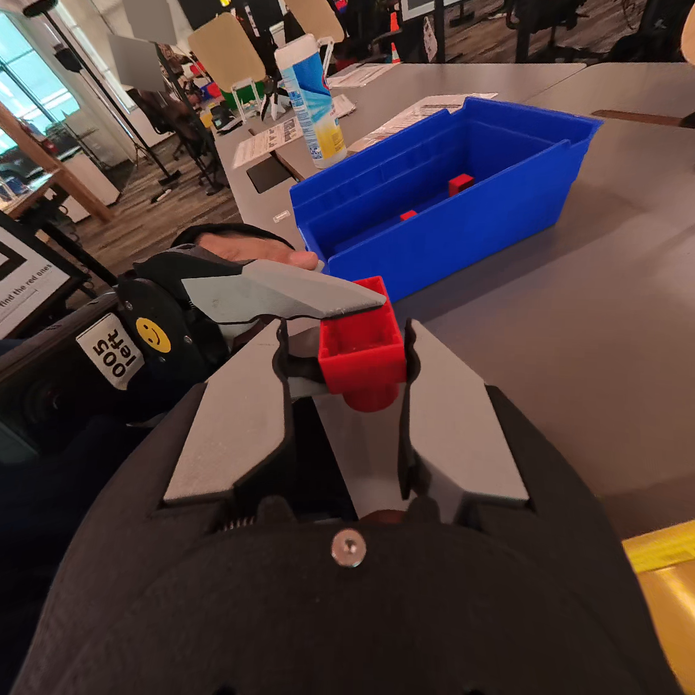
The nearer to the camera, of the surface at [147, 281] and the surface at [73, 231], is the surface at [147, 281].
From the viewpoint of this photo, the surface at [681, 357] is 22.4cm away.
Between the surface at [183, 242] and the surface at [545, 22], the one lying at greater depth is the surface at [545, 22].
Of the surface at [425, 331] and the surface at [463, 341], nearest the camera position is the surface at [425, 331].
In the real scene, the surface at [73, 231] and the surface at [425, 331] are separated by 486.2cm, point to point.
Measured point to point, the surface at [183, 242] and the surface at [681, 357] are 37.8cm apart.
